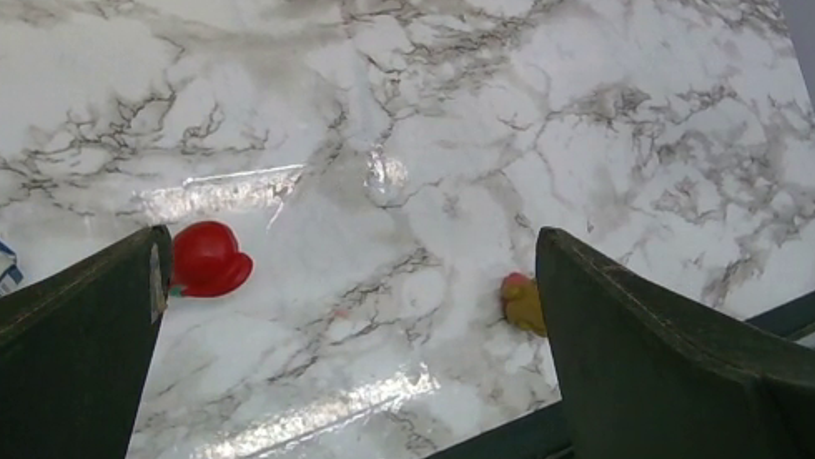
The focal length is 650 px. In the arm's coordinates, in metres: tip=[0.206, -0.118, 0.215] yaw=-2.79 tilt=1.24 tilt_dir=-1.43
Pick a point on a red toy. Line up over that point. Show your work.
Red toy: pixel (210, 268)
Spot straight below the gripper: (152, 306)
Gap right in the image ≈ 0.014 m
Gap up in the image ≈ 0.014 m
Image right, in the arm's axes = (cos(yaw), sin(yaw)) = (cos(-2.79), sin(-2.79)) = (-0.939, -0.344)
Image up, in the arm's axes = (-sin(yaw), cos(yaw)) = (0.344, -0.939)
Move = gap right × image right + gap up × image up = 0.014 × (-0.939, -0.344) + 0.014 × (0.344, -0.939) = (-0.008, -0.018) m
New position = tip + move = (0.206, -0.118) + (-0.008, -0.018) = (0.198, -0.136) m
Length of the move = √((-0.008)² + (-0.018)²) = 0.01970 m
Lined up before moving (within 0.02 m)? 0.01970 < 0.02, so yes
